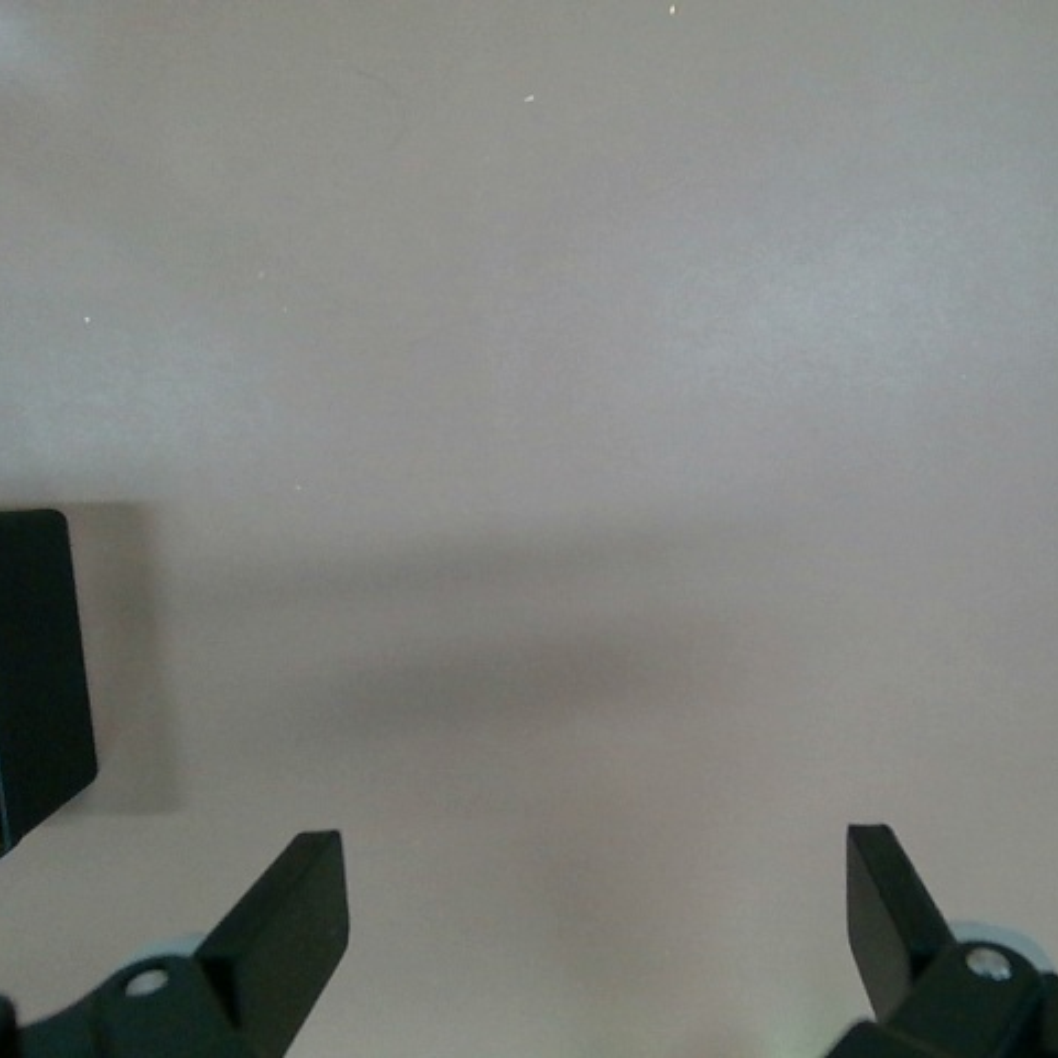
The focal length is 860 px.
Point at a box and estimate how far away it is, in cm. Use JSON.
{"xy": [20, 664], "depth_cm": 59.5}
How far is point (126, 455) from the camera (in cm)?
63.9
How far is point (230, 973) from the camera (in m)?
0.113
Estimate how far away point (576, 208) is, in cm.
59.3
